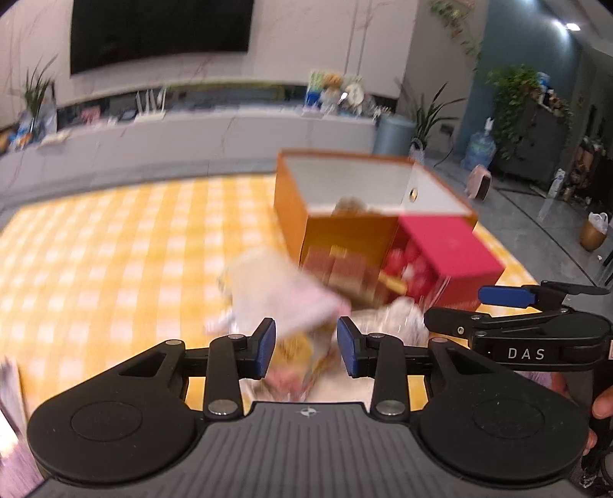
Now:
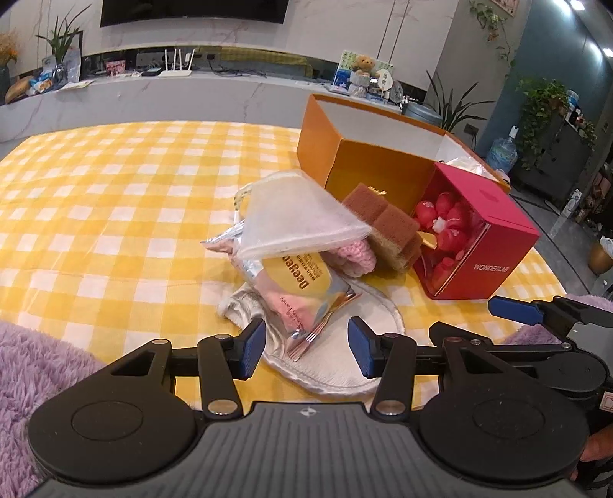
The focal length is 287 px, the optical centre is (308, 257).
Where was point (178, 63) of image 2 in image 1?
[151, 104]
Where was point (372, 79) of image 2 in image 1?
[343, 94]
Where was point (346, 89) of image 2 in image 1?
[318, 109]
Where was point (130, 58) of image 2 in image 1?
[104, 104]
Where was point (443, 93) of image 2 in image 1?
[415, 98]
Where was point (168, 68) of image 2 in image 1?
[142, 111]
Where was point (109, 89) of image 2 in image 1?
[88, 140]
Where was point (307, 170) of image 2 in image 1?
[285, 228]
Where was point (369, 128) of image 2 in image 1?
[339, 173]
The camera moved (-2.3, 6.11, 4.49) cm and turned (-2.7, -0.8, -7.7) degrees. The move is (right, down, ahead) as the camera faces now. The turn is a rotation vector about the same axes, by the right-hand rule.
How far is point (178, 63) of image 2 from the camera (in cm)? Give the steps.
Same point in image 1: (151, 104)
Lens distortion: too large to triangulate
Depth by eye ≈ 138.3 cm
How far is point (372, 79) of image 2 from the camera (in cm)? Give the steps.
Same point in image 1: (343, 94)
Lens distortion: too large to triangulate
Depth by eye ≈ 167.4 cm
